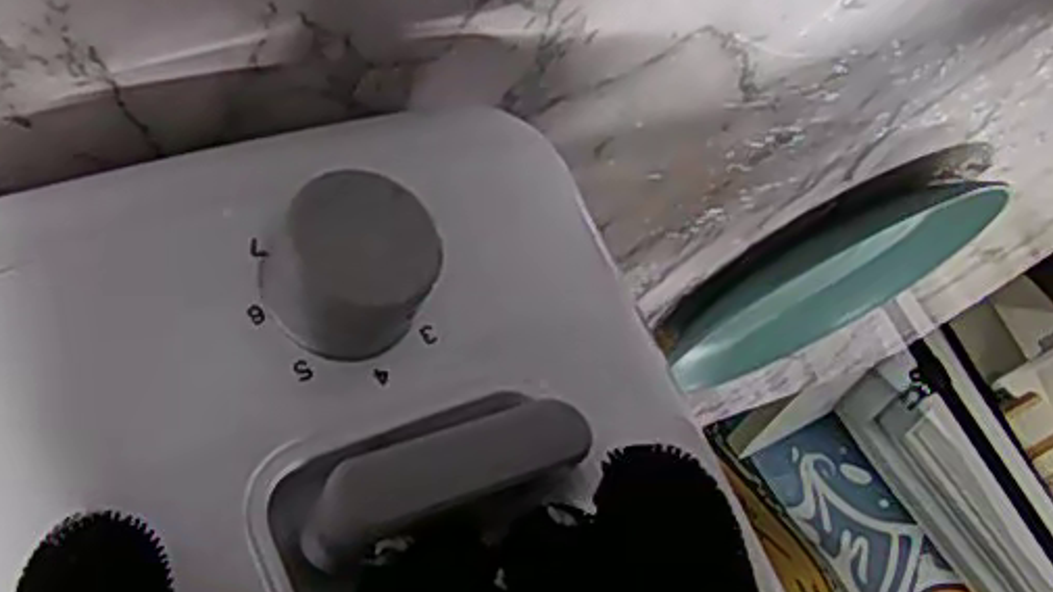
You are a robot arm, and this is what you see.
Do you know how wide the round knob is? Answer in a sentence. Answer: The span of the round knob from edge to edge is 2.3 cm.
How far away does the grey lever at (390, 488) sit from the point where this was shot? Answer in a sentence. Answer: The distance from the camera to the grey lever at (390, 488) is 16.2 cm.
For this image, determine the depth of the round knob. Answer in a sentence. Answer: The distance from the camera to the round knob is 16.5 cm.
